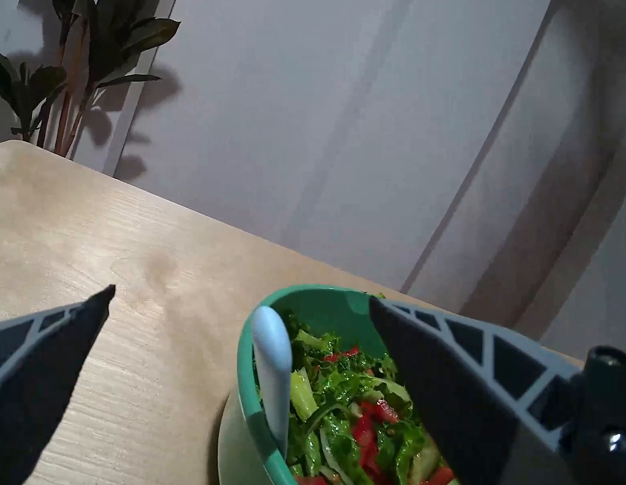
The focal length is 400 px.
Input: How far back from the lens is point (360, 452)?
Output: Approx. 21.9 centimetres.
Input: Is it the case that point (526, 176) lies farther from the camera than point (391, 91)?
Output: Yes.
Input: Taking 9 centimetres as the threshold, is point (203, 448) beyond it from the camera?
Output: Yes.
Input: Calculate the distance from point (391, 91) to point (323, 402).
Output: Approx. 136.4 centimetres.
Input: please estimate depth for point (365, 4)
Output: Approx. 142.6 centimetres.
